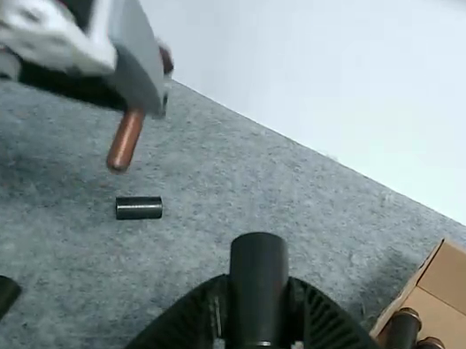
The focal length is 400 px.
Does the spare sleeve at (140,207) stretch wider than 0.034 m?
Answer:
Nope.
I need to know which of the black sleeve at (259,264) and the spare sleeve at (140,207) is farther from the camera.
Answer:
It's the spare sleeve.
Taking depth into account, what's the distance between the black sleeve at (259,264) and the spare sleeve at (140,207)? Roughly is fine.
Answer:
The distance is about 8 in.
